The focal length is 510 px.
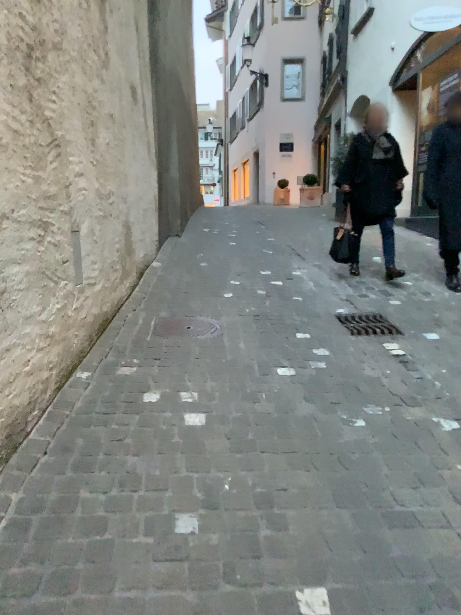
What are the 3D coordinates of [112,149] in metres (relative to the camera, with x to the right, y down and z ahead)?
(-0.86, -1.11, 3.74)

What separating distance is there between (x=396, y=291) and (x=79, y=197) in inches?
117

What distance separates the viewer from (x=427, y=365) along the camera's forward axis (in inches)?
117

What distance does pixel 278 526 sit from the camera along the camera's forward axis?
1.63 metres

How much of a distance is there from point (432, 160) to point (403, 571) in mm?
3897

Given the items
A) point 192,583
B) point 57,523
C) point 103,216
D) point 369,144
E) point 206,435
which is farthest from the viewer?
point 369,144

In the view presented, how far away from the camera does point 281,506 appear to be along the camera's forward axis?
67.9 inches

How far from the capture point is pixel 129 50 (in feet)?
15.4

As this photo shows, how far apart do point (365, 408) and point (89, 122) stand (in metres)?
2.28

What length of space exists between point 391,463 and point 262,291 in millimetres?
2625

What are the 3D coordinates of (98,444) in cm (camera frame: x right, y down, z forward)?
(-53, 58, 205)

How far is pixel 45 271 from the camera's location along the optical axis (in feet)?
7.47

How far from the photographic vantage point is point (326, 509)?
172 cm

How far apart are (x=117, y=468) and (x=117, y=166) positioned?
2614 millimetres

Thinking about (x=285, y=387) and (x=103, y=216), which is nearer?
(x=285, y=387)

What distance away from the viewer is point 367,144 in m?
4.84

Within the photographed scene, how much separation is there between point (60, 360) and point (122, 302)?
5.11ft

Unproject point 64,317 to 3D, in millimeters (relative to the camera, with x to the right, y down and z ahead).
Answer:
(-817, 81, 2525)

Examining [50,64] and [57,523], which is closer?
[57,523]

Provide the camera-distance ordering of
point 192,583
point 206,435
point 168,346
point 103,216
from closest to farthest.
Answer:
point 192,583 < point 206,435 < point 168,346 < point 103,216

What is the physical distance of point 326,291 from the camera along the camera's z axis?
15.0ft

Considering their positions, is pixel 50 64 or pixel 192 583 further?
pixel 50 64

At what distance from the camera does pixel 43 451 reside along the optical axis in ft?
6.48
